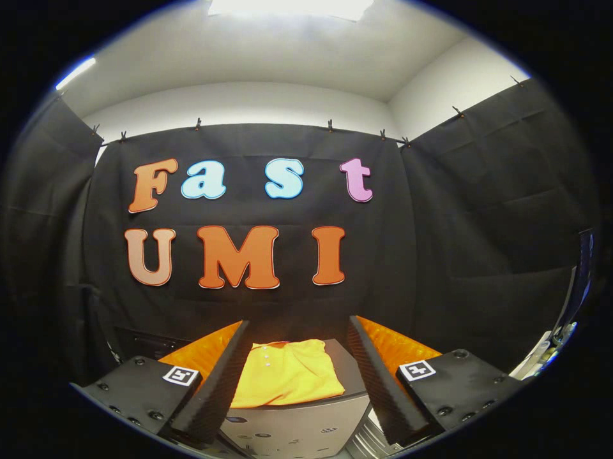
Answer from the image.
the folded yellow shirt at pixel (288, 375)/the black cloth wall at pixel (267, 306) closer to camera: folded yellow shirt
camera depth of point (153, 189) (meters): 0.859
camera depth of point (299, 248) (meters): 0.967
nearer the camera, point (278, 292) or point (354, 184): point (278, 292)
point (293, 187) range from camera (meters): 1.024
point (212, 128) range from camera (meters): 1.002
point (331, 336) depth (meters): 0.913
